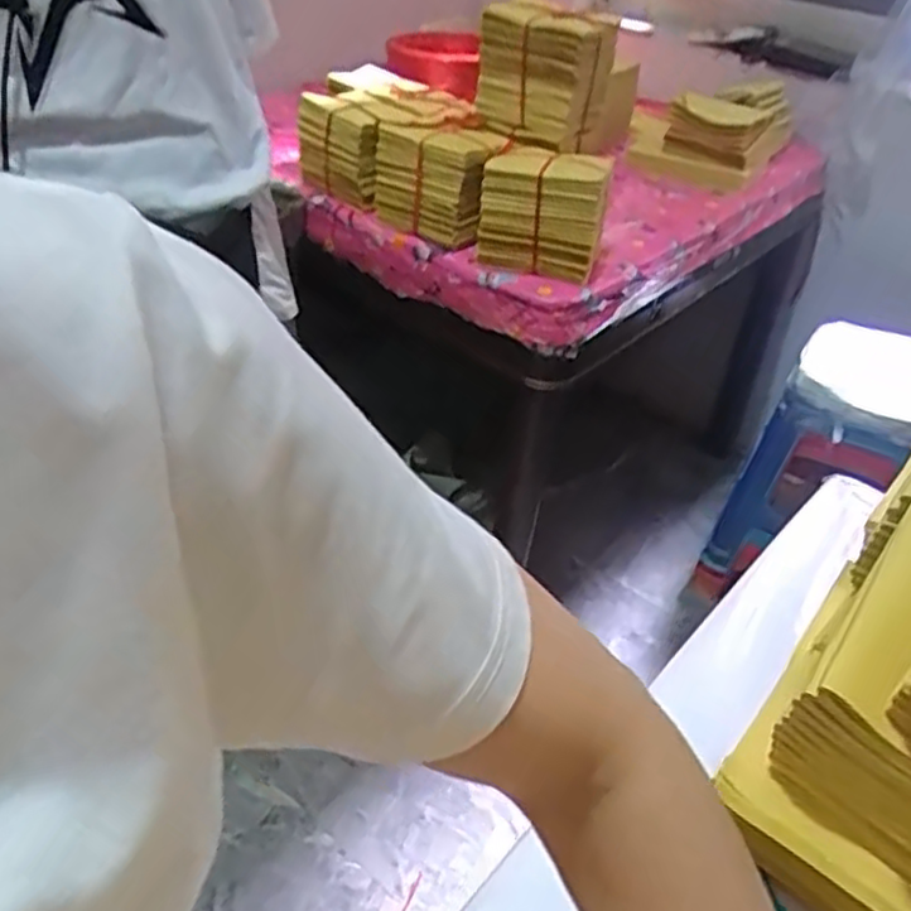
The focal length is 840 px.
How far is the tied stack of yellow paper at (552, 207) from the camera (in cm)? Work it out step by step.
Opposite edges: (545, 149), (523, 273)
Physical size: about 17.5 cm
Size in the image = sqrt((545 - 523)^2 + (273 - 149)^2) = 126 px
Distance from the camera = focal length * physical size / size in the image = 840 * 17.5 / 126 = 116.7 cm
